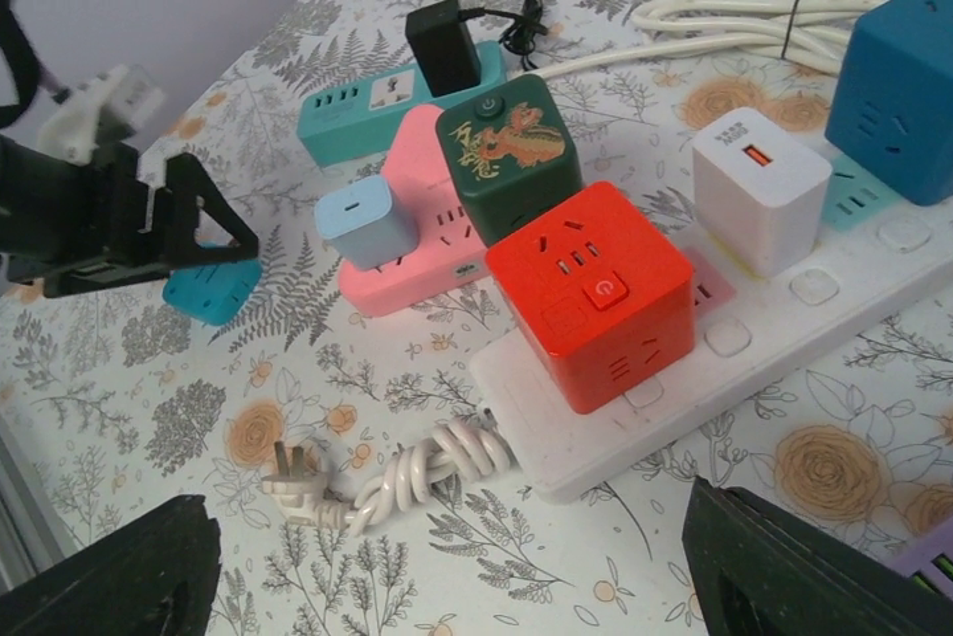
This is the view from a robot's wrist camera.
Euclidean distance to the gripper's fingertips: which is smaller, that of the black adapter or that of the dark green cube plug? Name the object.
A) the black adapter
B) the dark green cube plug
B)
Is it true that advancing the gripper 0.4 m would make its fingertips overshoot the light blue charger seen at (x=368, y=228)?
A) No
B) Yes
B)
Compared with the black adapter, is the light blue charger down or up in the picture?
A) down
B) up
A)
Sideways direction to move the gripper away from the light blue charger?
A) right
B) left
A)
